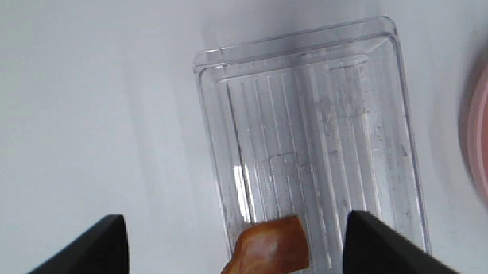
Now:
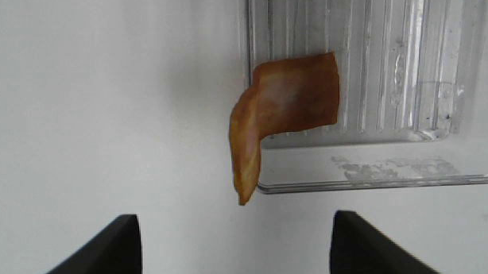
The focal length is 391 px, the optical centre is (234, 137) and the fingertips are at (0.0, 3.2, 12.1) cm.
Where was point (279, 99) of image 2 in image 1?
[263, 252]
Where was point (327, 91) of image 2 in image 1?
[297, 244]
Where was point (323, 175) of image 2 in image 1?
out of view
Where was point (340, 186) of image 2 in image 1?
out of view
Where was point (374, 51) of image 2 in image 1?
[327, 210]
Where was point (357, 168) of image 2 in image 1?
out of view
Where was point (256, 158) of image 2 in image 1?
out of view
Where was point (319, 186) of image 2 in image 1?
out of view
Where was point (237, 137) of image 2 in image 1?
out of view
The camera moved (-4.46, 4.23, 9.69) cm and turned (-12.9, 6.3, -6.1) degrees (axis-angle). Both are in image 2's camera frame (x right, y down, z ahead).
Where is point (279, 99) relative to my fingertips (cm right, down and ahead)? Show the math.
In image 1: (263, 252)
Lens distortion: small
Without the rotation = (263, 252) rotated by (12.9, -6.3, 6.1) degrees = (212, 161)
Disparity in x = 212 - 279 = -67 px
Pixels from centre = 212 - 234 = -22 px
Depth = (focal length · move right - pixels from centre · move ahead) / disparity = (391 · (-4.46) - (-22) · 9.69) / (-67) = (-1743.86 - (-213.18)) / (-67) = -1530.68 / (-67) = 22.8 cm
Right of the camera = (x - centre x) · depth / focal length = (279 - 234) · 22.8 / 391 = 2.6 cm
Down from the camera = (y - centre y) · depth / focal length = (99 - 137) · 22.8 / 391 = -2.2 cm
From the fingertips = (right, down, depth) - fingertips = (2.6, -2.2, 22.8) - (0.0, 3.2, 12.1) = (2.6, -5.4, 10.7) cm
Between the fingers? no
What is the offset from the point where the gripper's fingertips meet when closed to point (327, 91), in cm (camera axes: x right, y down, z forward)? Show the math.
In image 1: (297, 244)
Lens distortion: small
Without the rotation = (297, 244) rotated by (12.9, -6.3, 6.1) degrees = (245, 156)
Disparity in x = 245 - 327 = -82 px
Pixels from centre = 245 - 234 = 11 px
Depth = (focal length · move right - pixels from centre · move ahead) / disparity = (391 · (-4.46) - 11 · 9.69) / (-82) = (-1743.86 - 106.59) / (-82) = -1850.45 / (-82) = 22.6 cm
Right of the camera = (x - centre x) · depth / focal length = (327 - 234) · 22.6 / 391 = 5.4 cm
Down from the camera = (y - centre y) · depth / focal length = (91 - 137) · 22.6 / 391 = -2.7 cm
From the fingertips = (right, down, depth) - fingertips = (5.4, -2.7, 22.6) - (0.0, 3.2, 12.1) = (5.4, -5.9, 10.5) cm
Between the fingers? no
